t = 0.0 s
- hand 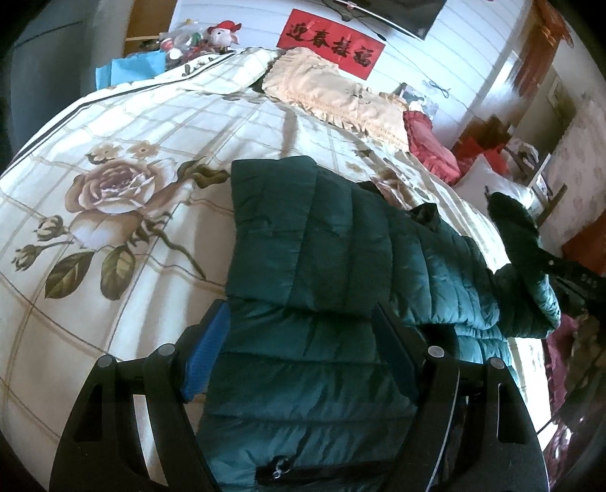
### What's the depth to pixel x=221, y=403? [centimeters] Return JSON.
{"result_cm": 12}

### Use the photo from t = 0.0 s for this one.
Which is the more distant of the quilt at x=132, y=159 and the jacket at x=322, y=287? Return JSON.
{"result": "quilt"}

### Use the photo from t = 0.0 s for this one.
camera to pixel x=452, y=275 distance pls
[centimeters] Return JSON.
{"result_cm": 25}

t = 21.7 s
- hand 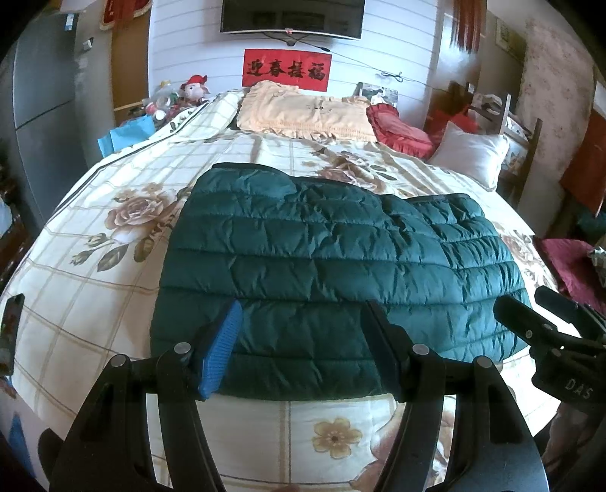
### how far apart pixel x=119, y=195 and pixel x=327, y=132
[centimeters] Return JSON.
{"result_cm": 86}

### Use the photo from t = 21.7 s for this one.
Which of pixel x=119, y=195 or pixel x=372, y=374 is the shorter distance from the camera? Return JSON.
{"result": "pixel x=372, y=374"}

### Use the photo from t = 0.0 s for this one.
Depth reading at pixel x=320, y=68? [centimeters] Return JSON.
{"result_cm": 77}

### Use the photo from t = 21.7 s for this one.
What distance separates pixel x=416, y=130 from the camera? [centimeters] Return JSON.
{"result_cm": 98}

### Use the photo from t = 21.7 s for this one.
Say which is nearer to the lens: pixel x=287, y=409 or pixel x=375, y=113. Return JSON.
{"result": "pixel x=287, y=409"}

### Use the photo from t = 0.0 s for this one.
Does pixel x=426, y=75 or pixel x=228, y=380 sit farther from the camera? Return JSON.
{"result": "pixel x=426, y=75"}

